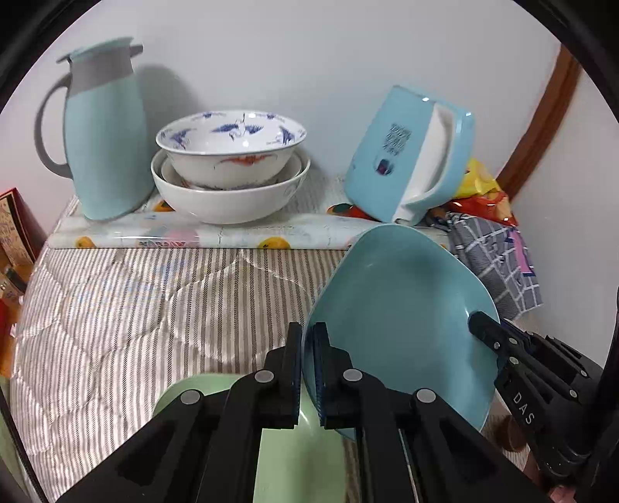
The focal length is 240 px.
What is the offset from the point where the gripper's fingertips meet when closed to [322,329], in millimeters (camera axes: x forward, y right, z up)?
(-21, 8, 6)

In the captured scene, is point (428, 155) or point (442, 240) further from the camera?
point (442, 240)

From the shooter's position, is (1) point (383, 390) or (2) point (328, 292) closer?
(1) point (383, 390)

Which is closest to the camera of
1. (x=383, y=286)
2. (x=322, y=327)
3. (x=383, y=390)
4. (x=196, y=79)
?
(x=383, y=390)

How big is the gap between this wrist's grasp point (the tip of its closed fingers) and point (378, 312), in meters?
0.05

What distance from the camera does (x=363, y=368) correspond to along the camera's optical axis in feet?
0.44

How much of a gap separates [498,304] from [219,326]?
0.36 meters

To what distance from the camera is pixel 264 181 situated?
0.24 meters

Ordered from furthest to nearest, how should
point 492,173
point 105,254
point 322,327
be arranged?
1. point 492,173
2. point 105,254
3. point 322,327

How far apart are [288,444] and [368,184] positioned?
0.32m

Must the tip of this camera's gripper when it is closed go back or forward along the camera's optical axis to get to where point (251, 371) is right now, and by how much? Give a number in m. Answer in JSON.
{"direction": "forward", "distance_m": 0.063}

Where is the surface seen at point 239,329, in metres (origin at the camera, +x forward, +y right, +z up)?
(0.214, -0.062, -0.058)

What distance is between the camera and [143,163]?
0.24 m

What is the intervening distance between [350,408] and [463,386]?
12.9 centimetres

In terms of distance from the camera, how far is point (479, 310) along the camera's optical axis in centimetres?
15.3

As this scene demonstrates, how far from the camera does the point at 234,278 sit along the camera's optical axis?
24.3cm

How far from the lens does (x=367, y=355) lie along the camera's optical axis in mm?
138

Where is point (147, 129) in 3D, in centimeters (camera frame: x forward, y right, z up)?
(23.0, -21.7, 19.0)

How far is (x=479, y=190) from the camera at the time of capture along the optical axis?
1.163ft

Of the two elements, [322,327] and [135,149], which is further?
[135,149]

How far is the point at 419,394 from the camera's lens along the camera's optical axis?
2.55 inches

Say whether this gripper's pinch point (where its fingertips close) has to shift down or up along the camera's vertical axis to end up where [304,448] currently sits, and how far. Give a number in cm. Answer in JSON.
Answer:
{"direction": "down", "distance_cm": 11.2}

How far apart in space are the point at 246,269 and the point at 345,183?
217mm

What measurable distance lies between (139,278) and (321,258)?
0.21m

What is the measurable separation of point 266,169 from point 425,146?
0.644 feet

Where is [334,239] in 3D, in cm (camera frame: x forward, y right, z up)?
(27.8, 3.4, 3.4)

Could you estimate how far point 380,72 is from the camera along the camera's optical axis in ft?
0.90
